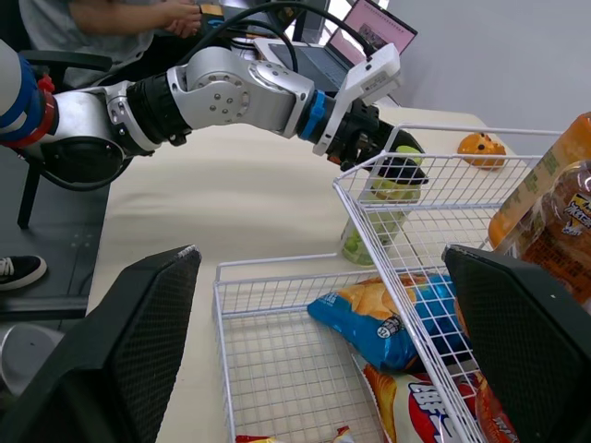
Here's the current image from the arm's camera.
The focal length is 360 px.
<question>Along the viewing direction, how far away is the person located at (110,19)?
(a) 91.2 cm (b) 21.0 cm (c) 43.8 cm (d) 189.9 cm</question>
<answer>(a) 91.2 cm</answer>
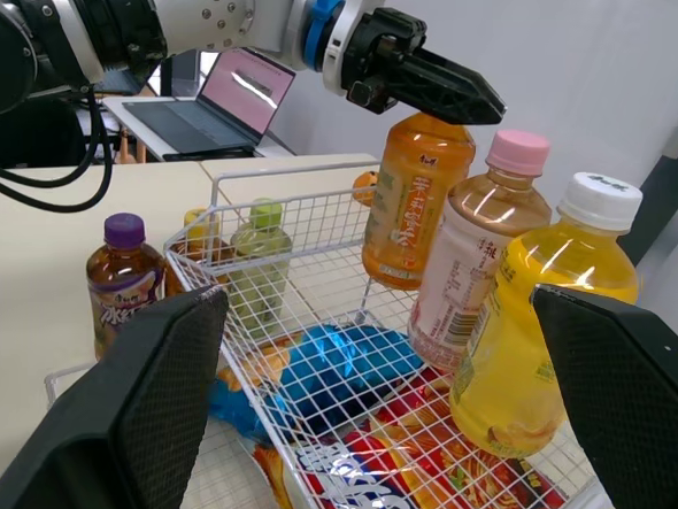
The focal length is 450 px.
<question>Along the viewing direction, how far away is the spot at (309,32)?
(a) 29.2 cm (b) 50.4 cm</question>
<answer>(a) 29.2 cm</answer>
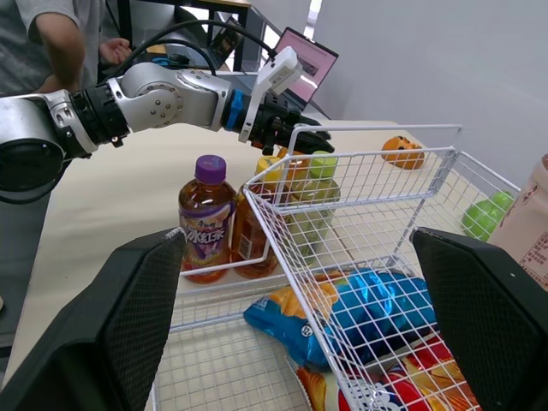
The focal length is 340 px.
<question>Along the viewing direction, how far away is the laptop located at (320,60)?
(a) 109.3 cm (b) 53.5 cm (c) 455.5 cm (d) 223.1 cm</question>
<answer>(a) 109.3 cm</answer>
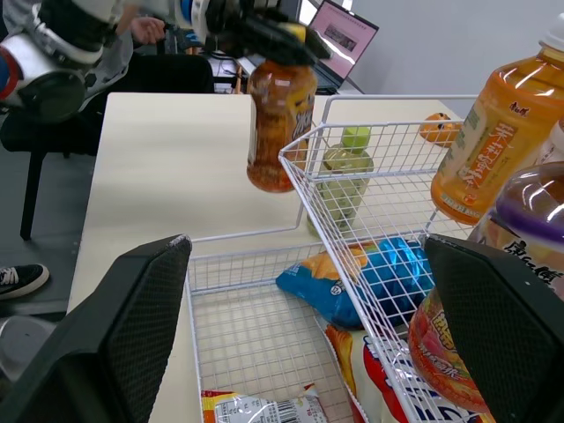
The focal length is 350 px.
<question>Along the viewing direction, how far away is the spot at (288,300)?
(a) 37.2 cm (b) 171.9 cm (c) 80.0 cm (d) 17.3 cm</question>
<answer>(a) 37.2 cm</answer>
